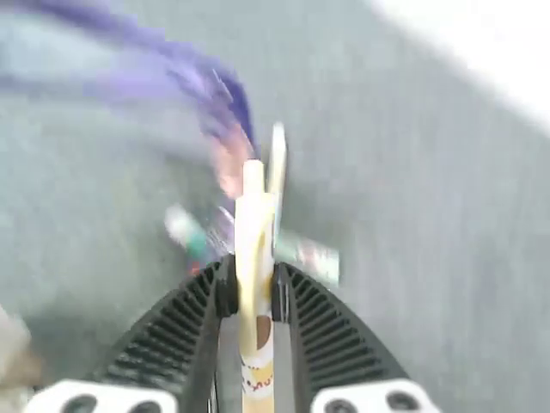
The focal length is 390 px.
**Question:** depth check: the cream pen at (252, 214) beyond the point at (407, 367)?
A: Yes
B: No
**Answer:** B: No

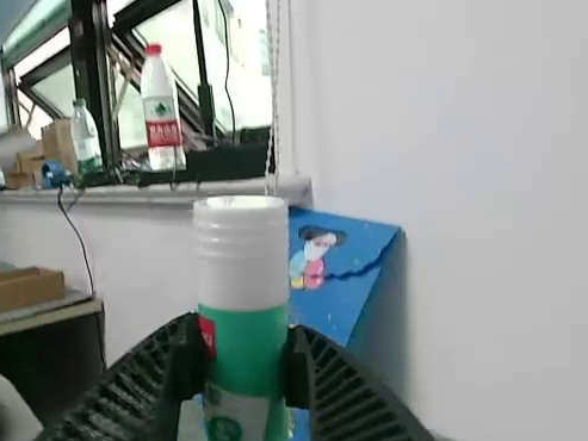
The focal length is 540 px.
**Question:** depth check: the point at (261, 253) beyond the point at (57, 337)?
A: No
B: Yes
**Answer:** A: No

